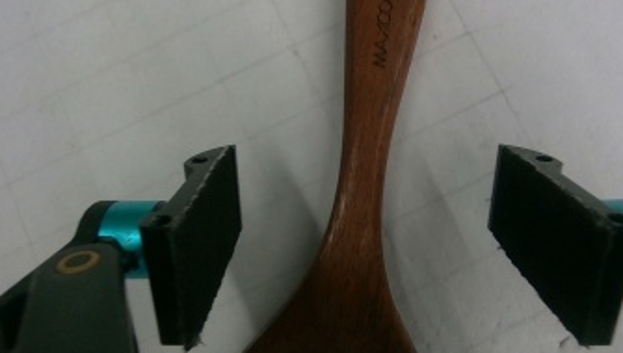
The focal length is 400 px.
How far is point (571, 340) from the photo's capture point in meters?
0.10

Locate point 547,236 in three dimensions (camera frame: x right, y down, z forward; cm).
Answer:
(4.3, 1.1, 7.2)

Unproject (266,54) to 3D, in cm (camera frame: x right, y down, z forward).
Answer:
(-1.3, -3.6, 11.9)

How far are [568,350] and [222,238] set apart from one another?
94mm

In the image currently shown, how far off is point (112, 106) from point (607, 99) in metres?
0.14

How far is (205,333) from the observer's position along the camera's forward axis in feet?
0.39

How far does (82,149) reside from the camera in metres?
0.12

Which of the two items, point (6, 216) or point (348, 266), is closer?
point (348, 266)

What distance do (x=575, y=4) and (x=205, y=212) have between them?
11.6 cm

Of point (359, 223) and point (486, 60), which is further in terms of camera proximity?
point (486, 60)

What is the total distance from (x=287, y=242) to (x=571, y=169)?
0.08 metres

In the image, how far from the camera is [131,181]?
122 mm

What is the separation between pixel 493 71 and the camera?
0.364ft

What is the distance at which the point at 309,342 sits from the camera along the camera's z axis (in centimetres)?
8.9

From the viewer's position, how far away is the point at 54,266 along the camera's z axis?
0.06 m

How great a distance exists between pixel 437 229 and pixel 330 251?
0.04m

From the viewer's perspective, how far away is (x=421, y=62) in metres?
0.11

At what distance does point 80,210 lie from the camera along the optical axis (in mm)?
123

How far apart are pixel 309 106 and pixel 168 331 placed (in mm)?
71

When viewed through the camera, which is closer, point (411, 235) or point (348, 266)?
point (348, 266)

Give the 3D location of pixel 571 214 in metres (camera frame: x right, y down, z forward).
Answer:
(0.043, 0.006, 0.065)
